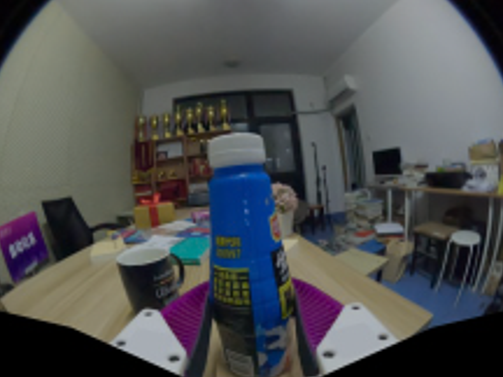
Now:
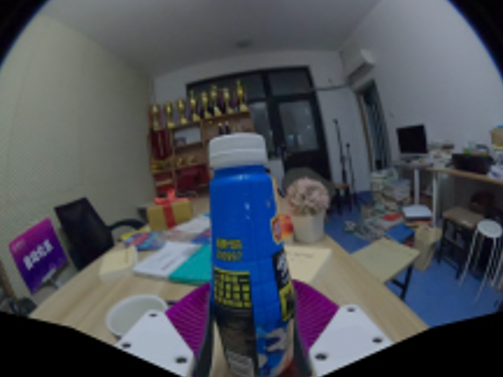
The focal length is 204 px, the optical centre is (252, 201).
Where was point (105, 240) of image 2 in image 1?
[87, 240]
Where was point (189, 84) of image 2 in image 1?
[176, 100]
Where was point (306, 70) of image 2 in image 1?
[289, 94]
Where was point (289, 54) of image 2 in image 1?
[275, 77]
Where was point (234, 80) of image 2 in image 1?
[219, 99]
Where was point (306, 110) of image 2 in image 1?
[285, 133]
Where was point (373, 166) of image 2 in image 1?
[348, 188]
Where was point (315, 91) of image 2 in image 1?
[296, 115]
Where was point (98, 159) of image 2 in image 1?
[85, 162]
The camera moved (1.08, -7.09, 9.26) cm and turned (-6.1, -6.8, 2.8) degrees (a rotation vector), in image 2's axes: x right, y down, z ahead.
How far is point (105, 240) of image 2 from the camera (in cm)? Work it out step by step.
Same point in image 1: (87, 240)
Lens distortion: too large to triangulate
Depth by eye ~ 138.4 cm
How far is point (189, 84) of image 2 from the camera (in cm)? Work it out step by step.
Same point in image 1: (176, 100)
Lens distortion: too large to triangulate
Depth by eye ~ 327.7 cm
